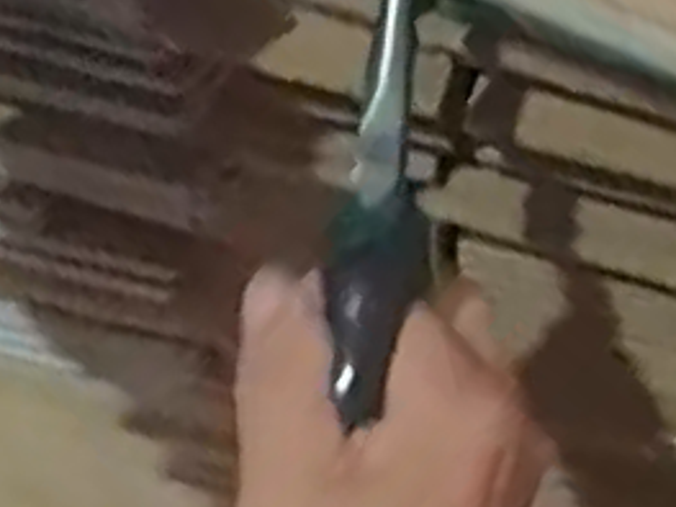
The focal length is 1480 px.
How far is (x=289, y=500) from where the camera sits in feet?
1.009

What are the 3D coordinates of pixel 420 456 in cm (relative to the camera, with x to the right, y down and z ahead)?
(1.7, 4.1, 29.9)

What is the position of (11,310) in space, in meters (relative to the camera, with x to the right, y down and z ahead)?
(-0.113, 0.019, 0.518)

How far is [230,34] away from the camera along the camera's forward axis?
15.38 inches

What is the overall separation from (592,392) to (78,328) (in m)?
0.177

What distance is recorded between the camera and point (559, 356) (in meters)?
0.466

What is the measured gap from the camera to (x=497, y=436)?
0.994 feet

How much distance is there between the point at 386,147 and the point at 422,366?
0.049 metres

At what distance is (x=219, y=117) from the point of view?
1.371 feet

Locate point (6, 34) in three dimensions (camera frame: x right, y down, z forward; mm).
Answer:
(-91, -60, 406)

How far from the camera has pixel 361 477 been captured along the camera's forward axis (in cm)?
30.3

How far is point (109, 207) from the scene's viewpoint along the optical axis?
1.530ft

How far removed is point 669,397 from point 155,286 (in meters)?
0.169

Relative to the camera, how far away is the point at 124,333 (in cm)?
51.0

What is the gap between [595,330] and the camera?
461mm
